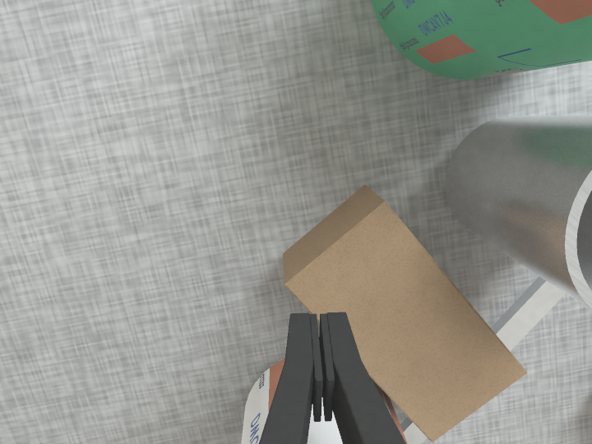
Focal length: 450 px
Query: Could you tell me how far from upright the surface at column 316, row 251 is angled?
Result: 0°.
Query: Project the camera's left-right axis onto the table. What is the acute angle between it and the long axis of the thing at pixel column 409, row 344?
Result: 49°.
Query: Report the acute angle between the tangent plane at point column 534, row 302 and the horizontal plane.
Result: 0°.
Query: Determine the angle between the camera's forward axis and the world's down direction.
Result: 14°.
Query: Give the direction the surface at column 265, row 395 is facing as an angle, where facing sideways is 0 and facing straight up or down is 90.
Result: 0°.
